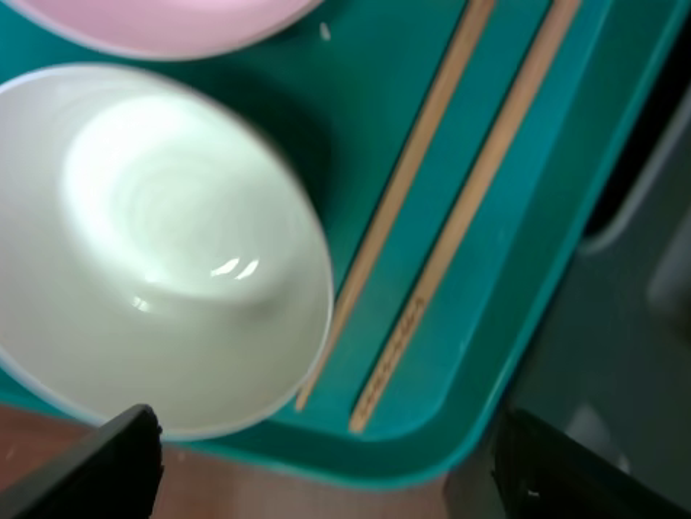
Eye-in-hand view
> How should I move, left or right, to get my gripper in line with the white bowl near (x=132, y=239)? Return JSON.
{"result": "left"}
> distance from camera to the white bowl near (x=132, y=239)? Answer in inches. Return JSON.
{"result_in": 7.0}
